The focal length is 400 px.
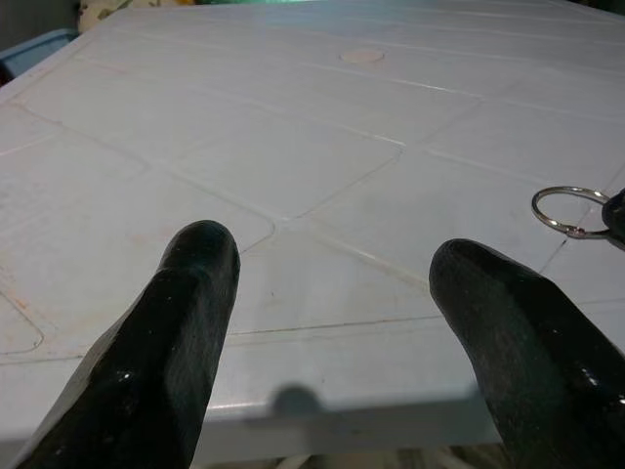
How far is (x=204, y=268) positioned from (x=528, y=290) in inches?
2.43

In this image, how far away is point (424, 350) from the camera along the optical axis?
158 mm

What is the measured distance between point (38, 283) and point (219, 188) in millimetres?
109

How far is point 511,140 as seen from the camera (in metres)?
0.283

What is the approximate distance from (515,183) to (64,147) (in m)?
0.326

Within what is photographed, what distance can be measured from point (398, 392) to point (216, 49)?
493mm

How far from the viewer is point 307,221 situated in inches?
8.71

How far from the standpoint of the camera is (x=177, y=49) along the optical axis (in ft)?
1.689

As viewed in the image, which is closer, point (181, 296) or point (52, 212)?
point (181, 296)

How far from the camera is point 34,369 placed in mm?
161

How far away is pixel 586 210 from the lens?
217mm

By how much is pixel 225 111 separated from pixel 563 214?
269 millimetres

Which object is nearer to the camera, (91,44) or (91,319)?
(91,319)

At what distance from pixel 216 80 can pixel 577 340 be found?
0.417 metres

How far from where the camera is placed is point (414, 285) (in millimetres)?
182

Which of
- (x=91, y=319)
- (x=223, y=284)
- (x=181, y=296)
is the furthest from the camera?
(x=91, y=319)

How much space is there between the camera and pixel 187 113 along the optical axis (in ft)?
1.132

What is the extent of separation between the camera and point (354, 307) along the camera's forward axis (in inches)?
6.89

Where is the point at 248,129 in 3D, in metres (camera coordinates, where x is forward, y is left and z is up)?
(0.315, 0.053, 0.084)

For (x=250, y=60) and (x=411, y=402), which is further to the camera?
(x=250, y=60)

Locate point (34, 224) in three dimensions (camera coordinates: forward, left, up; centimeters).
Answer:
(23.1, 16.5, 0.6)

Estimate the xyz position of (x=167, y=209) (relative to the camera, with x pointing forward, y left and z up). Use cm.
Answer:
(23.6, 8.8, 1.5)

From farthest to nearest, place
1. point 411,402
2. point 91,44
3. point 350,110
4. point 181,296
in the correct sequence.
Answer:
1. point 91,44
2. point 350,110
3. point 411,402
4. point 181,296
